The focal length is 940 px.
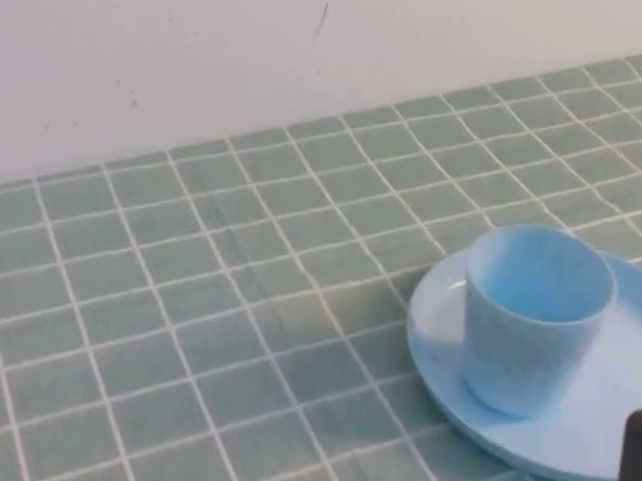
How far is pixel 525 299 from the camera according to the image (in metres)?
0.507

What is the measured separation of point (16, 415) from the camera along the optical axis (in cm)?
48.7

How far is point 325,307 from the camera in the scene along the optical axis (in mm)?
557

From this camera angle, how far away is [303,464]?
474mm

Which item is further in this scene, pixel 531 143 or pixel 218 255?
pixel 531 143

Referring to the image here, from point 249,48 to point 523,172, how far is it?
213 mm

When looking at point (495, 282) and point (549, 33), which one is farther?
point (549, 33)

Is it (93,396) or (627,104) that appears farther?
(627,104)

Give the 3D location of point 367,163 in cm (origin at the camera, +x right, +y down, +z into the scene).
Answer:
(3.3, -5.5, 66.7)

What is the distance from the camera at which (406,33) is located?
2.259ft

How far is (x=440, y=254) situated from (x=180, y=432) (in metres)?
0.207

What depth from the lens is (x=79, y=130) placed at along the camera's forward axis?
62.1 cm

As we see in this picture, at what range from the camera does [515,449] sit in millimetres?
483

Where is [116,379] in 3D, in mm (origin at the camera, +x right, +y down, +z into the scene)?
(-109, 75, 507)

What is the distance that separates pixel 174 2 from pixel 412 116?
210 mm

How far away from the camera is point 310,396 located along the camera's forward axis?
0.506 meters

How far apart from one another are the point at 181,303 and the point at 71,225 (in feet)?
0.325

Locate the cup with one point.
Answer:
(539, 316)
